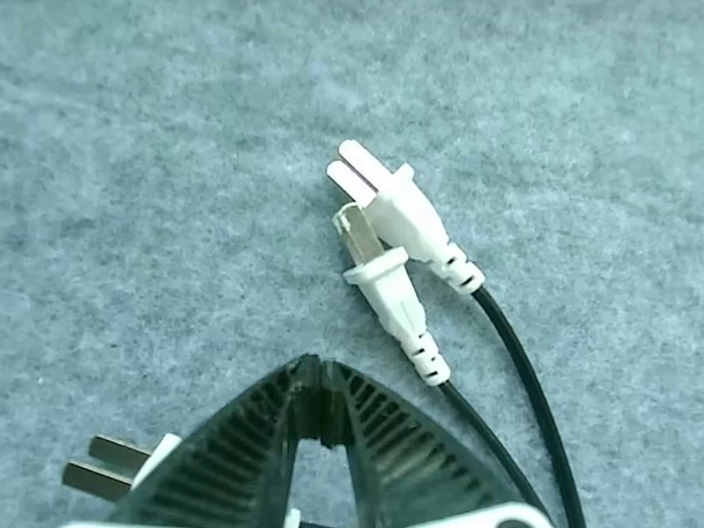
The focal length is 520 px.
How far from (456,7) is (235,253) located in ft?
0.34

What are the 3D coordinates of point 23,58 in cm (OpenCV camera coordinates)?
(-8.9, -5.6, 14.5)

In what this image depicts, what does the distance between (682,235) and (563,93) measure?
5.8 centimetres

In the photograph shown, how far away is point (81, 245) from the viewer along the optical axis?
5.41 inches

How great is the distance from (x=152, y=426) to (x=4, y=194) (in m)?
0.07

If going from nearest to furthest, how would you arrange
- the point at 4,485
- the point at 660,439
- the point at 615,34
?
1. the point at 4,485
2. the point at 660,439
3. the point at 615,34

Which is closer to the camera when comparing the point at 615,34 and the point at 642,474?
the point at 642,474

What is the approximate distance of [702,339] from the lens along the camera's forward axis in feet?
0.51

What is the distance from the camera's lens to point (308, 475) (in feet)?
0.44

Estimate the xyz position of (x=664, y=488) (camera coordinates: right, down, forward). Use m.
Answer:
(0.088, 0.063, 0.144)

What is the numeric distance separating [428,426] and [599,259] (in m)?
0.09

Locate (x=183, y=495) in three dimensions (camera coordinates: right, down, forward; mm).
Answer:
(-26, 36, 83)

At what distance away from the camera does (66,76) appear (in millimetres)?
146

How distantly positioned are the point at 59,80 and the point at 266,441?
0.12 meters

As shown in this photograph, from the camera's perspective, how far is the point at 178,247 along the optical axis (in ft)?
0.46

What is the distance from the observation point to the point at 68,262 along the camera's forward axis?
13.6cm

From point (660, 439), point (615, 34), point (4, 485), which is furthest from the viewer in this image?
point (615, 34)

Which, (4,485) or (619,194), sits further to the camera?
(619,194)

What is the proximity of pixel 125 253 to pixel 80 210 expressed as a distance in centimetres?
1.6

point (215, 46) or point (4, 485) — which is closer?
point (4, 485)

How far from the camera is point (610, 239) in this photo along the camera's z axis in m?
0.16

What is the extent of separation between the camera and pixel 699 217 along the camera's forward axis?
0.536ft

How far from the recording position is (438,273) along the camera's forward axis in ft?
0.46
